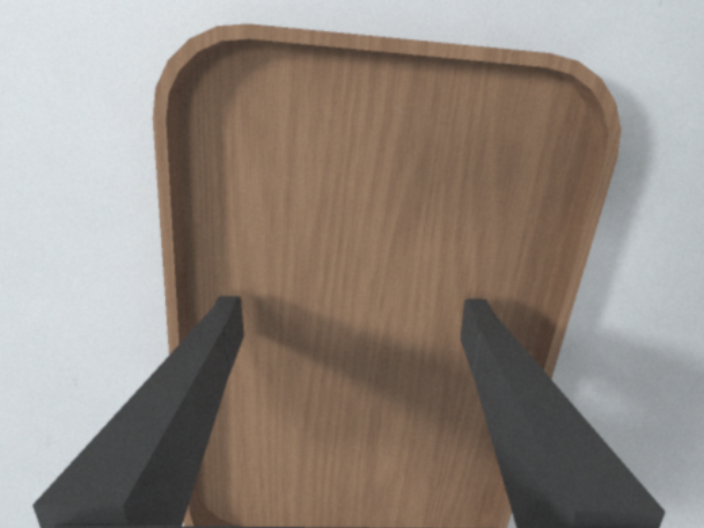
What's the distance from my viewpoint to the tray at (370,257)? Tell me briefly. -> The depth is 0.169 m.
I'm trying to figure out if the surface at (60,412) or the surface at (383,287) is closer to the camera. Which? Tell me briefly. -> The surface at (383,287) sits closer.
How far off is the surface at (672,391) from whoever took this picture? Tell me briefly. -> Somewhere near 0.197 m.
Need depth of the surface at (700,444) from the camera. Tell me briefly. -> The surface at (700,444) sits about 0.208 m away.
